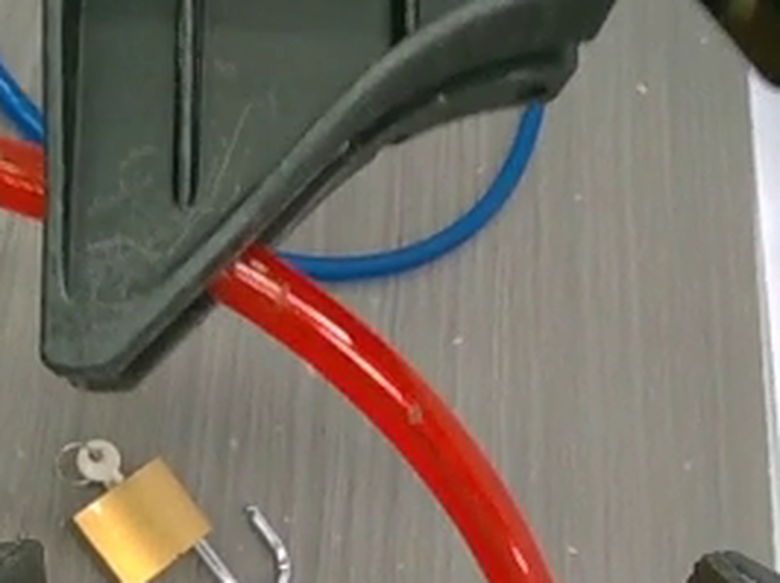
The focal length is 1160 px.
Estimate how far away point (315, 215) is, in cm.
58.4
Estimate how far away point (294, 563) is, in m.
0.523
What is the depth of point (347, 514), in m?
0.545
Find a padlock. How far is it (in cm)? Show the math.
Position in the image: (145, 522)
Opposite edges: (101, 556), (184, 490)
Size in pixels = sqrt((184 - 101)^2 + (556 - 490)^2) = 106 px
Physical size ≈ 4.4 cm
Depth = focal length * physical size / size in pixels = 1160 * 4.4 / 106 = 48.2 cm
